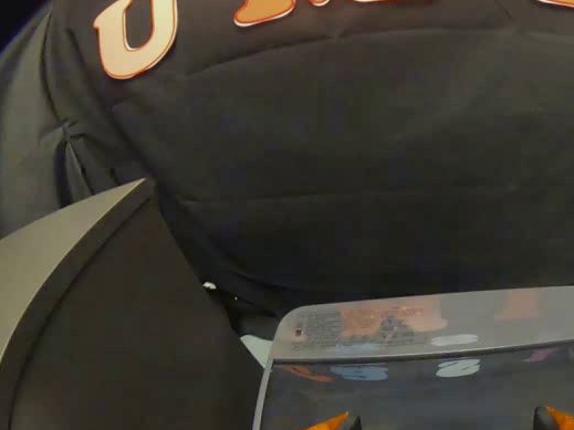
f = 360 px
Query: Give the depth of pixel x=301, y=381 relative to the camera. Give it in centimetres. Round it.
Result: Approximately 33 cm.
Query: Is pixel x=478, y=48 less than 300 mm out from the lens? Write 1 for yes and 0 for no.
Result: 0
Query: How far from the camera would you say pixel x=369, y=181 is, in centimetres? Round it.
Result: Close to 76 cm.
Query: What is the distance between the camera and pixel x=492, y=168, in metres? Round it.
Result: I'd estimate 0.65 m.
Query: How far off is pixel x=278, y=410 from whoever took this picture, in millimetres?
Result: Its depth is about 309 mm.
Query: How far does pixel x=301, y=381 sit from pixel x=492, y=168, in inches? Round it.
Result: Somewhere around 24 in.
